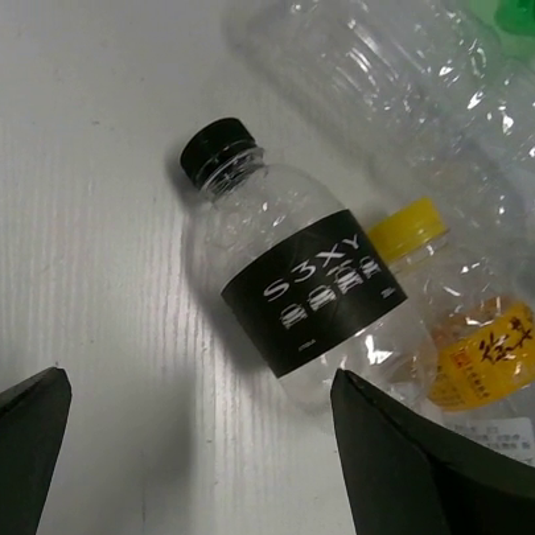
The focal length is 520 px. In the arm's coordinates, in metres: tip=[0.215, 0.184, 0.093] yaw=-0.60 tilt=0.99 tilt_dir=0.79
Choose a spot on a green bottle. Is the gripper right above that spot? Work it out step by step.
Green bottle: pixel (530, 19)
Spot straight below the gripper: (157, 376)
Offset right in the picture ≈ 0.179 m
Offset up in the picture ≈ 0.177 m
Picture right, in the arm's axes = (cos(yaw), sin(yaw)) = (cos(-0.60), sin(-0.60)) = (0.825, -0.565)
Picture up, in the arm's axes = (-sin(yaw), cos(yaw)) = (0.565, 0.825)
Move = offset right · picture right + offset up · picture up = 0.179 · (0.825, -0.565) + 0.177 · (0.565, 0.825) = (0.248, 0.045) m
Target = tip + move = (0.215, 0.184) + (0.248, 0.045) = (0.463, 0.229) m
Length of the move = √(0.248² + 0.045²) = 0.252 m
Lined up (within 0.02 m)? 0.252 ≥ 0.02, so no
